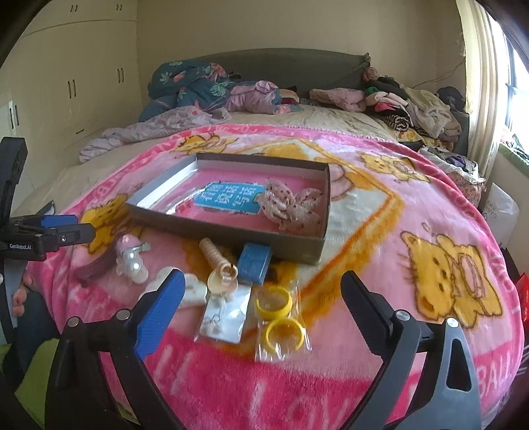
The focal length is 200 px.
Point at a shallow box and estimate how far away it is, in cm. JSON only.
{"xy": [228, 232], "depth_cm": 23.0}
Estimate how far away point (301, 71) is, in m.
1.610
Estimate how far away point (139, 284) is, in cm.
21.0
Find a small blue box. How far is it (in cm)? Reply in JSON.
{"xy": [255, 263], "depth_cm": 21.0}
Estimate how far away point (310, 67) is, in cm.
156.9
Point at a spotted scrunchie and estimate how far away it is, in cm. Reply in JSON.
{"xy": [291, 205], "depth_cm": 27.1}
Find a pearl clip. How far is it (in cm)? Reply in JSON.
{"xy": [134, 265], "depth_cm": 19.9}
